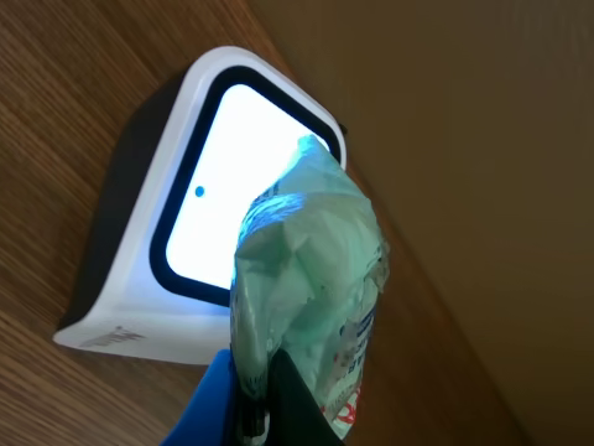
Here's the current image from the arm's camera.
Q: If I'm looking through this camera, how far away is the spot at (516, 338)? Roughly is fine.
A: From where the picture was taken, the spot at (516, 338) is about 44 centimetres away.
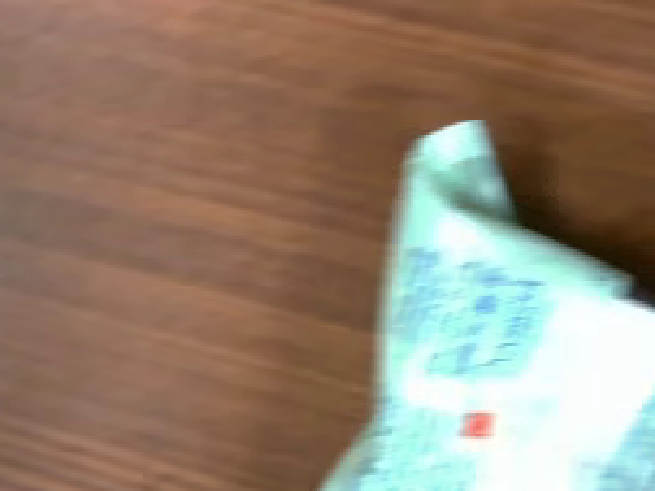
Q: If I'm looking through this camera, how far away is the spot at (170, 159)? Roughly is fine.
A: From where the picture was taken, the spot at (170, 159) is about 18 centimetres away.
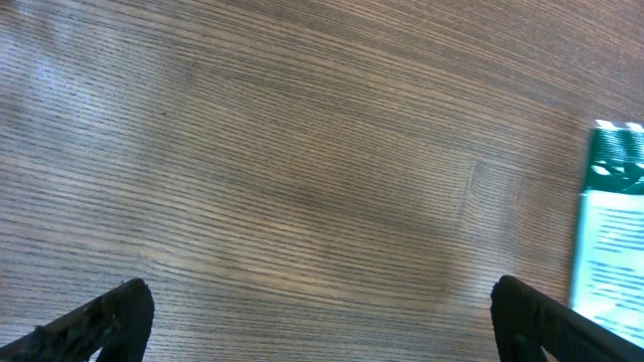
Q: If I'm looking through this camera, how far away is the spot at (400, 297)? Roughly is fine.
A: From where the picture was taken, the spot at (400, 297) is about 19 centimetres away.
